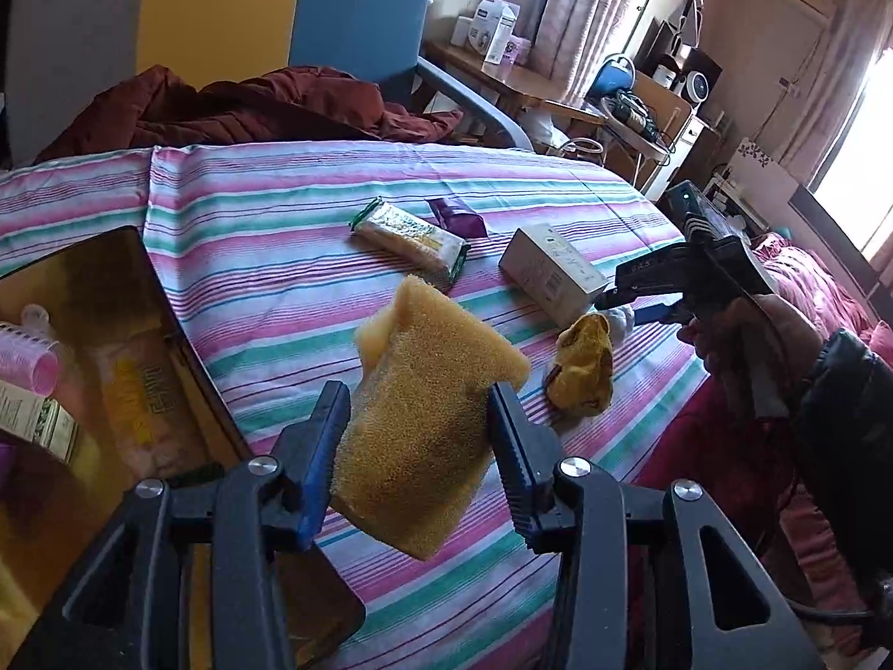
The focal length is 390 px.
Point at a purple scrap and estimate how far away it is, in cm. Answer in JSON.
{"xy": [457, 218], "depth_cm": 39.6}
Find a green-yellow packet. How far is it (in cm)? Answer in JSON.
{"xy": [413, 237], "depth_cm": 36.2}
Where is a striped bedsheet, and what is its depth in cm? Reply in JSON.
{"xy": [292, 199], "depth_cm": 37.7}
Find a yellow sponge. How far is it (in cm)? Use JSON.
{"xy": [426, 403], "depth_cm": 11.2}
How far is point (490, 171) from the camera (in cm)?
56.2
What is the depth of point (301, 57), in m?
0.809
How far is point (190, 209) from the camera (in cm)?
32.6
